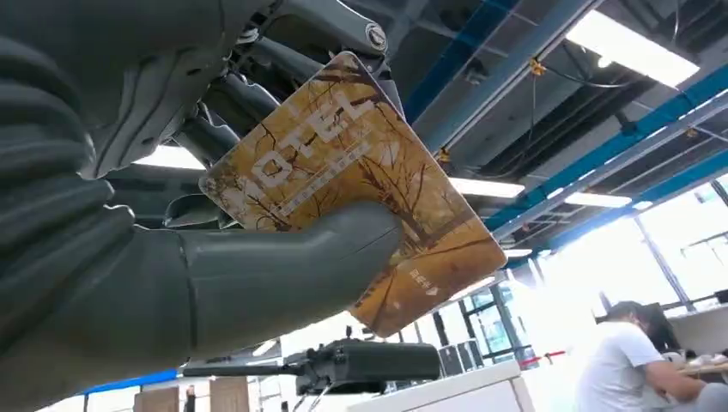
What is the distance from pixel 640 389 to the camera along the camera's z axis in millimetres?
1487
